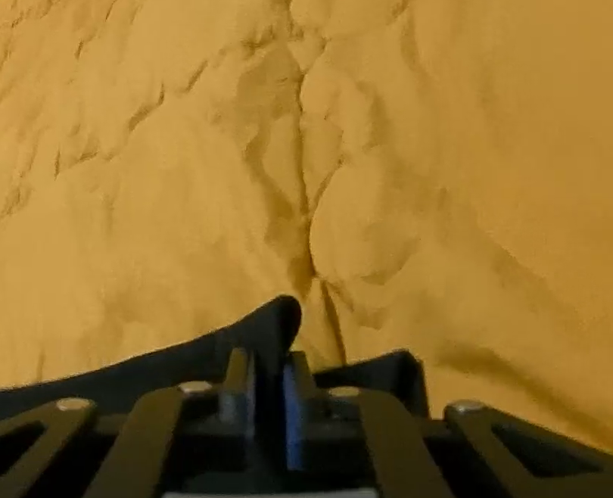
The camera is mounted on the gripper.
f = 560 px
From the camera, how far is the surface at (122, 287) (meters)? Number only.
0.276

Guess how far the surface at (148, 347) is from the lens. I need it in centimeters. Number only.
23.9

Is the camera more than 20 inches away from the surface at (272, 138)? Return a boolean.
False

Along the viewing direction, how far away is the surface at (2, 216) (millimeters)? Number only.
467

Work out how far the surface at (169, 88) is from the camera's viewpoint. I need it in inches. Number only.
15.5

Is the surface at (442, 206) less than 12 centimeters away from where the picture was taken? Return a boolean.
False

